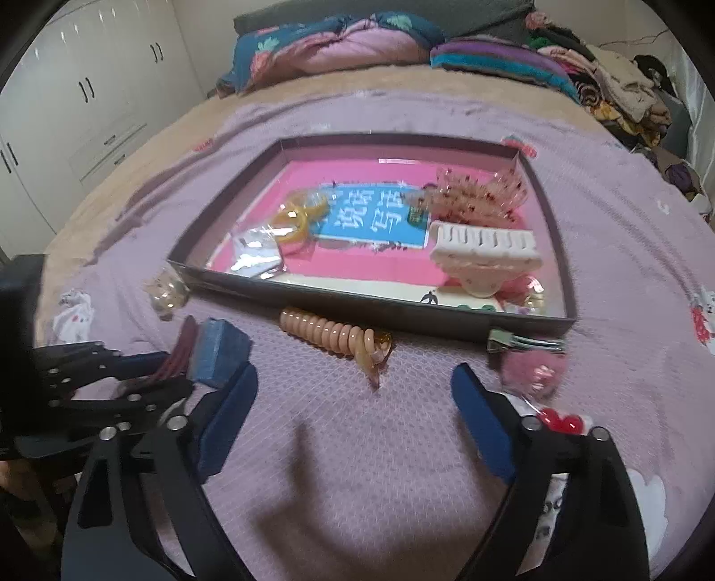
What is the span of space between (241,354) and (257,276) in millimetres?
67

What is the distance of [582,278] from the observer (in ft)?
0.537

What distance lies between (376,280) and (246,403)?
12.5 centimetres

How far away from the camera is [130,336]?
19.7cm

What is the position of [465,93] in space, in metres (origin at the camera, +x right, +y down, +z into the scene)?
(0.276, -0.502, 0.510)

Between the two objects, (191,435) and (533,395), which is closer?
(191,435)

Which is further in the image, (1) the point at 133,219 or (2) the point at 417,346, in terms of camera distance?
(1) the point at 133,219

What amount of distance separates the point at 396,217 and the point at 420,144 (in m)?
0.120

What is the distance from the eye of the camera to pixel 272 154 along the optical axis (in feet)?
1.005

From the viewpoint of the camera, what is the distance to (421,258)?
0.201 metres

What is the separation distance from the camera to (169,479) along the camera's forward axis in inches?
1.76

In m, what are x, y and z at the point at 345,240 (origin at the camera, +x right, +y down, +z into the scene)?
(-0.008, -0.044, 0.222)

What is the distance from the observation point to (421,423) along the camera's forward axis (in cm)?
13.4

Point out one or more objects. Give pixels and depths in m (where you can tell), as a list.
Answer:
- peach spiral hair tie [340,335]
- pink pompom clip [532,367]: 0.116 m

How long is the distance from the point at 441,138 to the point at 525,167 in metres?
0.099

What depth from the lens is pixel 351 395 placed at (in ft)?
0.487

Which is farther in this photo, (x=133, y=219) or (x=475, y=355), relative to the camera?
(x=133, y=219)

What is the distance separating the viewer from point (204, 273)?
0.180 meters
